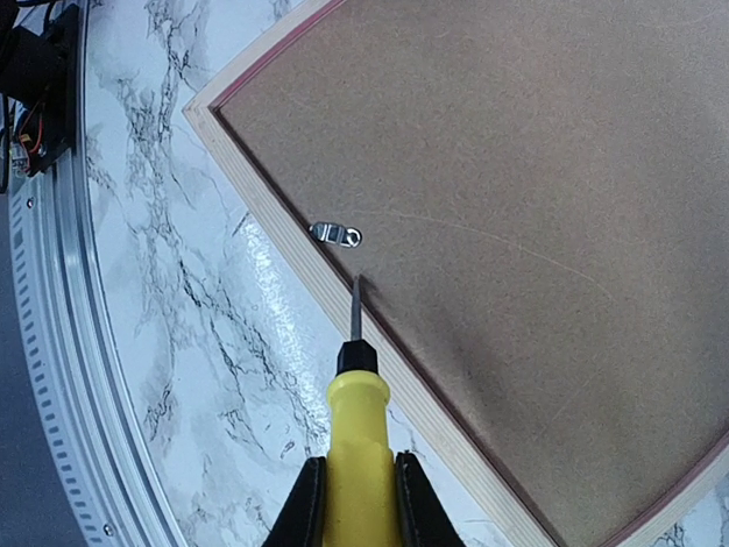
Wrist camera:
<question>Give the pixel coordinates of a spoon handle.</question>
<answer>no spoon handle visible</answer>
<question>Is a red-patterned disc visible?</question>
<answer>no</answer>
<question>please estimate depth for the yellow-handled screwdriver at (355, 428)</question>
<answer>3.7 in</answer>
